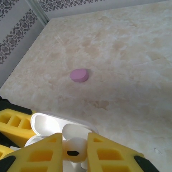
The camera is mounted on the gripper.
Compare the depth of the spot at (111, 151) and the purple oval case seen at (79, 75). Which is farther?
purple oval case seen at (79, 75)
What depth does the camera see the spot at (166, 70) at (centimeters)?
36.9
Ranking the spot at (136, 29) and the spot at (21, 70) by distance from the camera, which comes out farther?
spot at (21, 70)
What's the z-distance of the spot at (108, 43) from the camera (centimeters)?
50.7
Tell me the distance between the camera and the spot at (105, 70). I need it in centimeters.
44.7
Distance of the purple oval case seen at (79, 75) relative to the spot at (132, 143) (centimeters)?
24.1
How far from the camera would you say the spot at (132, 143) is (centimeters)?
31.0
